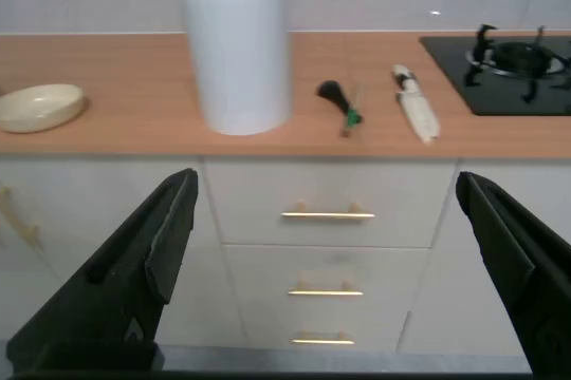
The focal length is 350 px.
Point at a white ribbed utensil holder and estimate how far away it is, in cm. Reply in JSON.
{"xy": [236, 63], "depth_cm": 44.2}
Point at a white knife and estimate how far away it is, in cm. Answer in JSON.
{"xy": [415, 99], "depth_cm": 56.1}
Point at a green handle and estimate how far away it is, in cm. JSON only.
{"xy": [339, 102], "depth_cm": 56.2}
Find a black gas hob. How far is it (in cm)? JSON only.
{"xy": [534, 69], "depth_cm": 65.8}
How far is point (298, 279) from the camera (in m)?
0.710
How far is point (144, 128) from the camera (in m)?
0.522
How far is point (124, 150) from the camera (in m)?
0.489
